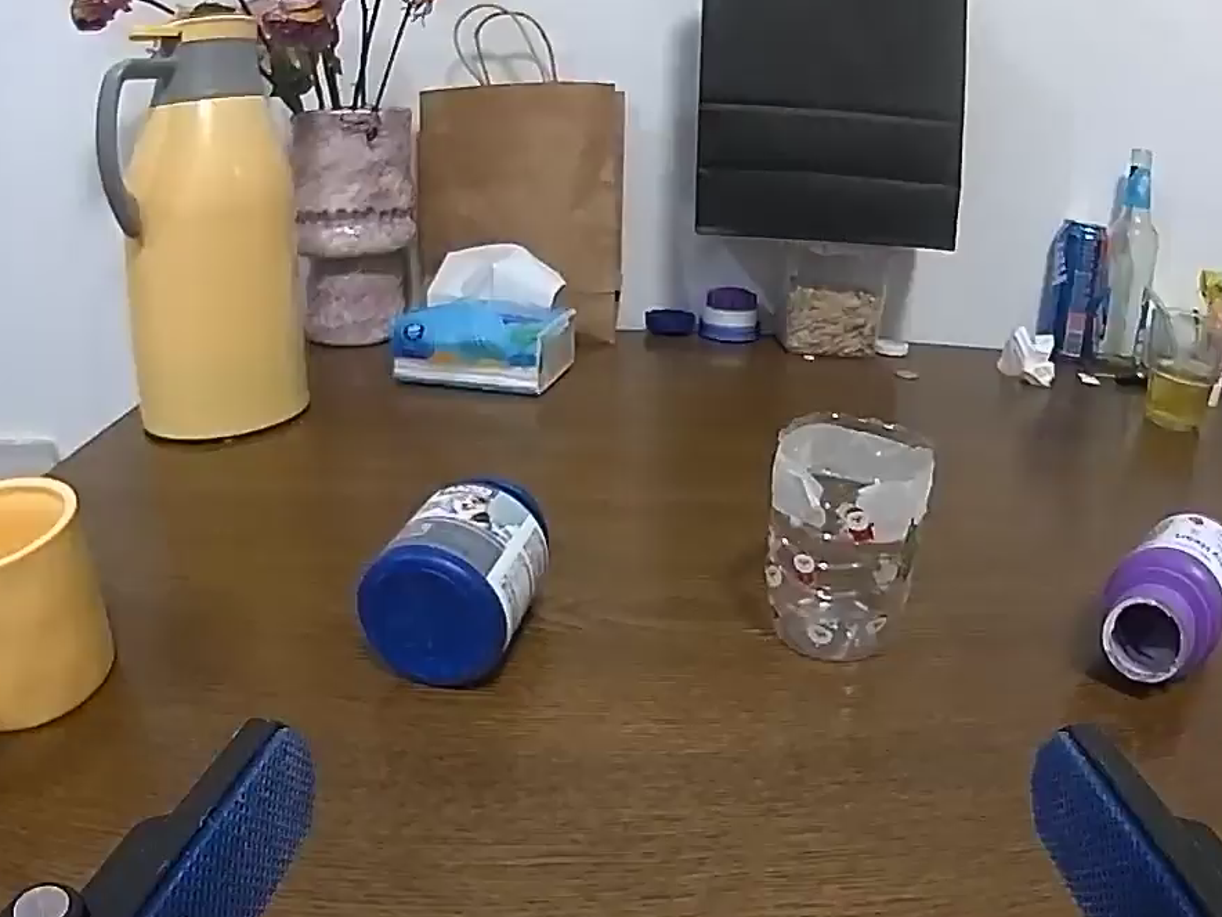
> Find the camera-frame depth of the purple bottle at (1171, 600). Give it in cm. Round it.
That's 32 cm.
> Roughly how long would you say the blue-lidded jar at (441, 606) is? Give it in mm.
92 mm or so.
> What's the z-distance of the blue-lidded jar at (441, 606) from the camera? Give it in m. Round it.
It's about 0.31 m away.
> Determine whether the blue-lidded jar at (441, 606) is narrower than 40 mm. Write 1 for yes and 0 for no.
0
